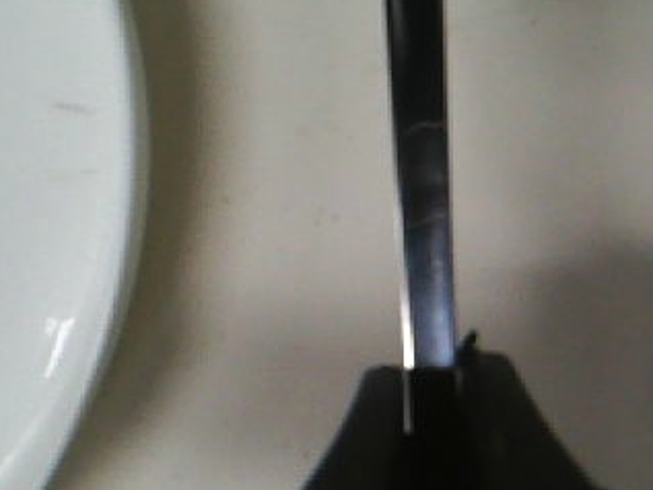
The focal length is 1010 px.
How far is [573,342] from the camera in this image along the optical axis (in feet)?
0.495

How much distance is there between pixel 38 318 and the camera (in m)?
0.175

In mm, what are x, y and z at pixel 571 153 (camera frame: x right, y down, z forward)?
(37, -14, 150)

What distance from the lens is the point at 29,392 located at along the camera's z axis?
17.5 cm

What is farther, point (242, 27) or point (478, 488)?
point (242, 27)

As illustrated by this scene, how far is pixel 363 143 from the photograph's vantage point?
16.0cm

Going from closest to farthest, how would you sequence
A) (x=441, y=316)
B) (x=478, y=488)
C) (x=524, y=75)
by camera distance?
(x=478, y=488)
(x=441, y=316)
(x=524, y=75)

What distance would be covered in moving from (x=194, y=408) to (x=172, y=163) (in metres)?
0.040

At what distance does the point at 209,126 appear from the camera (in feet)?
0.553

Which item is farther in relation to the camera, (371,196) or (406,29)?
(371,196)

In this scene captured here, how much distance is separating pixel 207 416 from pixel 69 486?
0.091 feet

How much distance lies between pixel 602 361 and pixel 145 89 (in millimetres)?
85

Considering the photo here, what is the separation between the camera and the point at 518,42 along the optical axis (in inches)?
5.98

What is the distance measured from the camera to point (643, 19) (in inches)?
5.73

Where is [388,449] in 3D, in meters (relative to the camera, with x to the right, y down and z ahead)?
(0.006, 0.018, 0.094)

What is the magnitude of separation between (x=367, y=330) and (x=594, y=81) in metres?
0.052

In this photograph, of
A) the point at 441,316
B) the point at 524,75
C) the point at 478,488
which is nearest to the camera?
the point at 478,488

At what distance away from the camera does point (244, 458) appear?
0.168 meters

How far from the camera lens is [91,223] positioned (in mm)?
171

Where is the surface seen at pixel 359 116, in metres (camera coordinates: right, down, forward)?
(0.005, -0.020, 0.160)

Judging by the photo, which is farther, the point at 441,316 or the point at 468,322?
the point at 468,322

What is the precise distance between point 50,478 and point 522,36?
0.328 feet

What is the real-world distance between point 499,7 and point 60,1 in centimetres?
7.2
